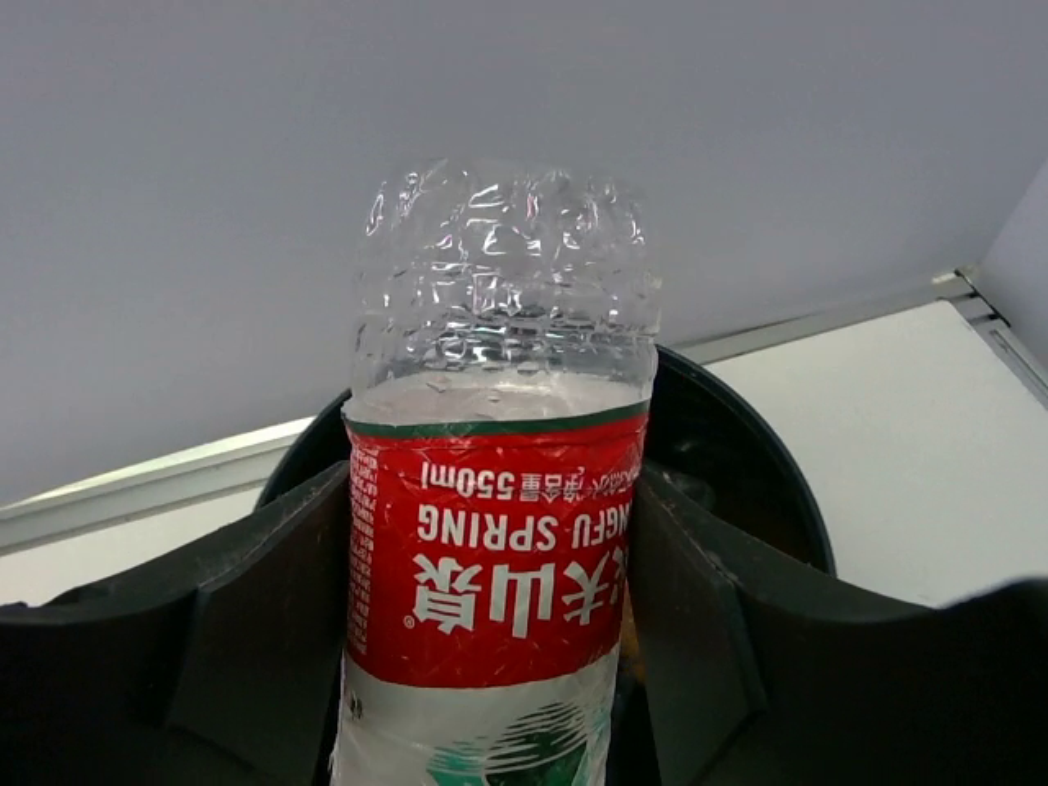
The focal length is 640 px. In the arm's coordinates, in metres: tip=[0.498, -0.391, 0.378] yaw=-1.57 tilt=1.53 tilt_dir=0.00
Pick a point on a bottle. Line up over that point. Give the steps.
Bottle: at (496, 410)
Where the gripper would land: (493, 475)
Error right in the image ≈ 0.005 m
Error up in the image ≈ -0.011 m (as if seen from straight overhead; perspective puts the point's pixel above the landing spot)
Image right, in the arm's axes = (cos(yaw), sin(yaw)) = (cos(-1.57), sin(-1.57)) = (0.001, -1.000)
Image up, in the arm's axes = (-sin(yaw), cos(yaw)) = (1.000, 0.001)
Move = error right × image right + error up × image up = 0.005 × (0.001, -1.000) + (-0.011) × (1.000, 0.001) = (-0.011, -0.005) m
New position = tip + move = (0.498, -0.391) + (-0.011, -0.005) = (0.487, -0.396) m
Length of the move = √((-0.011)² + (-0.005)²) = 0.012 m
Lined up before the move (within 0.02 m)? 0.012 < 0.02, so yes
